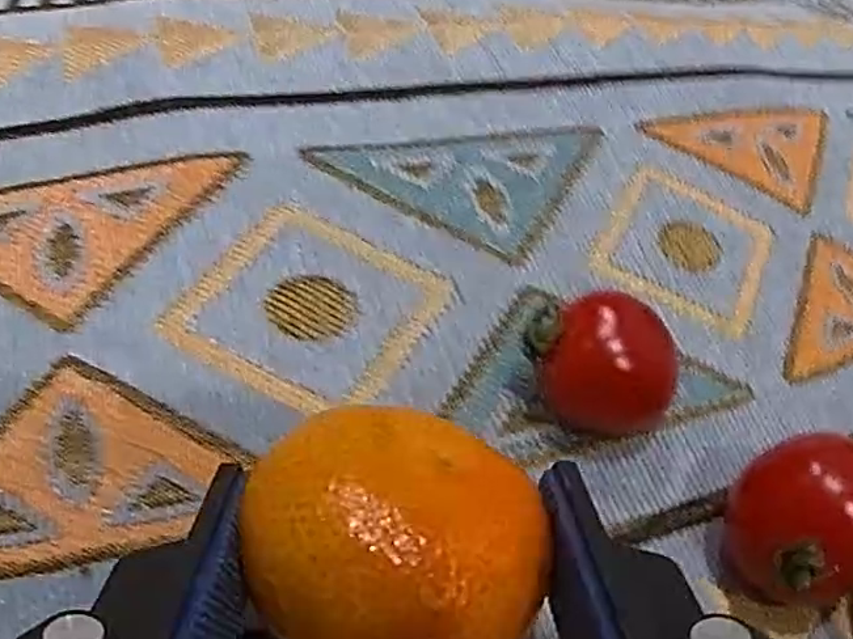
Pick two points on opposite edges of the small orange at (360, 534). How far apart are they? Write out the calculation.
Physical size ~ 4.2 cm
Edges: (250, 473), (526, 627)
Apparent size = sqrt((526 - 250)**2 + (627 - 473)**2) = 316 px
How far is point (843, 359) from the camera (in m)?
0.18
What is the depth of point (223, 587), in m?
0.09
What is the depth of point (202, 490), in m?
0.14
